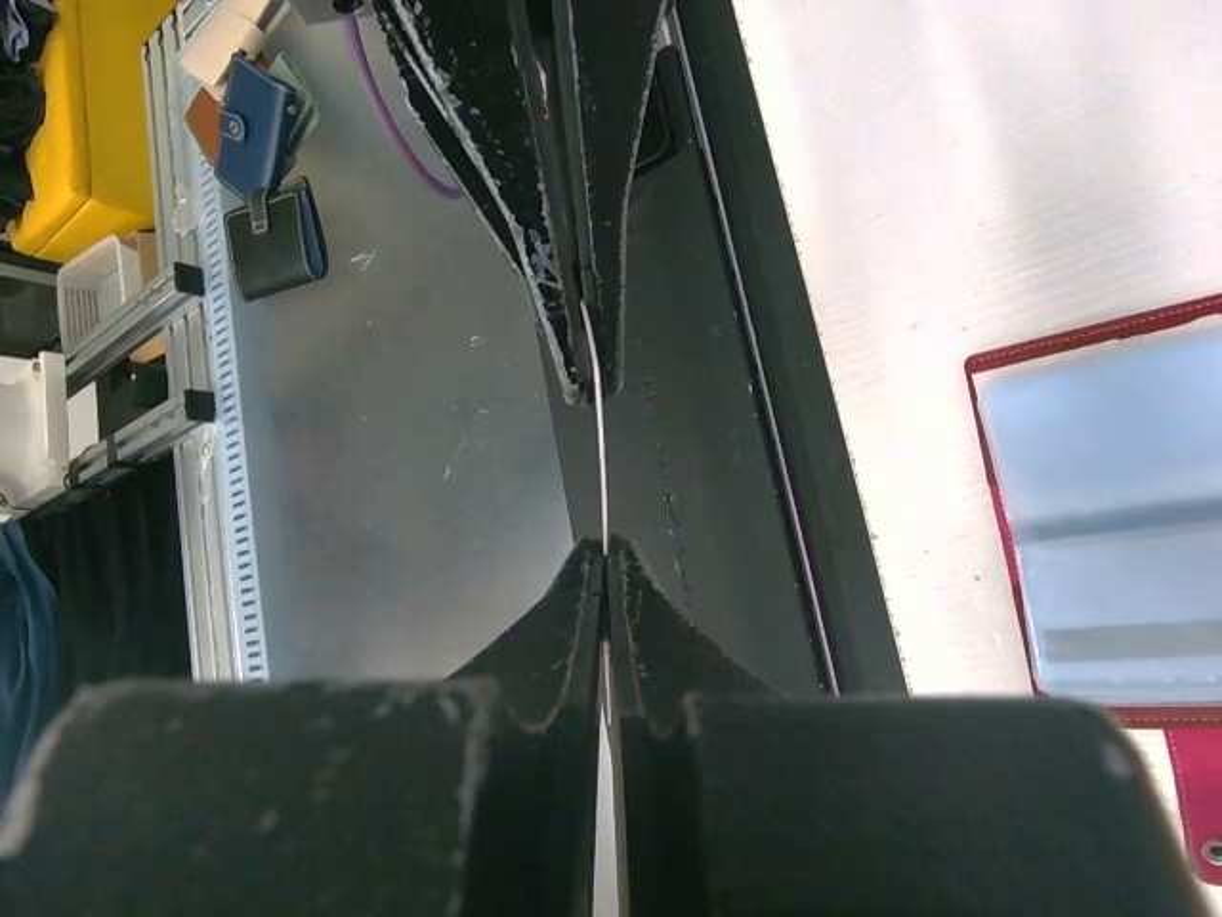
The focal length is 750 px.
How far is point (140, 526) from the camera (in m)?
0.75
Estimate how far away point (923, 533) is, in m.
0.34
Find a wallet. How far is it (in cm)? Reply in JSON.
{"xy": [277, 247], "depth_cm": 58.9}
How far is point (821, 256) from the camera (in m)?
0.37
